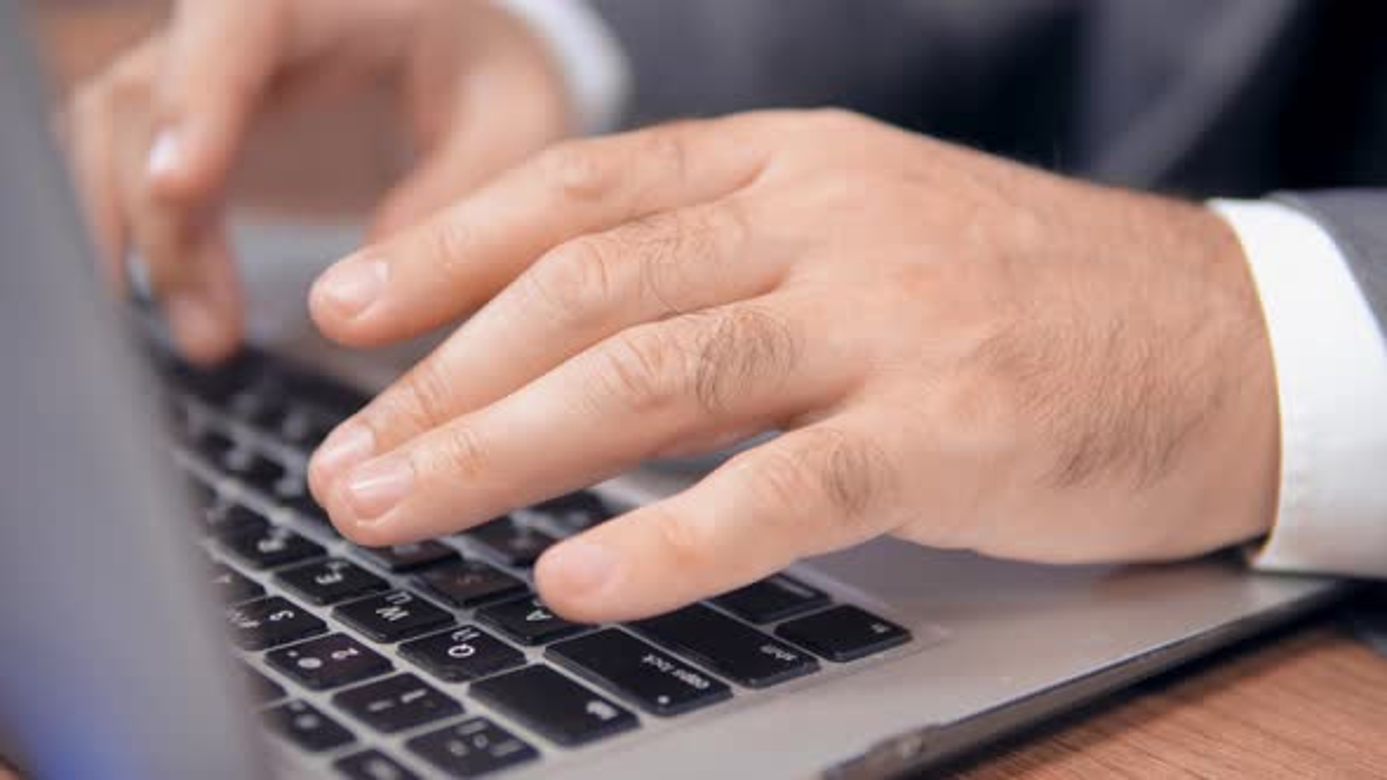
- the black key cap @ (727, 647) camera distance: 0.347 metres
